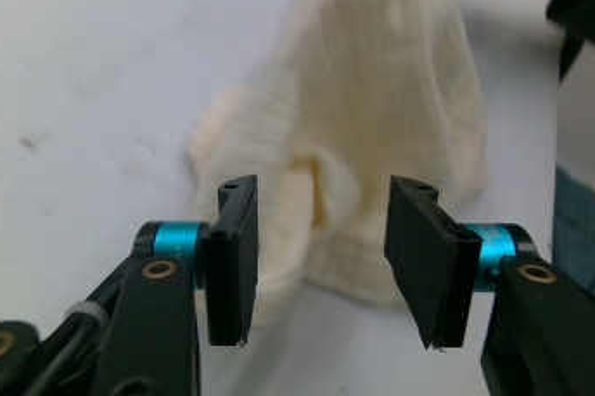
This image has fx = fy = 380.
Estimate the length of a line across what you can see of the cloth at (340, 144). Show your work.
Real span ≈ 16.5 cm
Edges: (196, 167), (485, 122)
Span in pixels = √((485 - 196)² + (167 - 122)²) = 292 px
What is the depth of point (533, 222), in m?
0.213
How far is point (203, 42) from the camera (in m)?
0.253
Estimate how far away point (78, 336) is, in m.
0.060
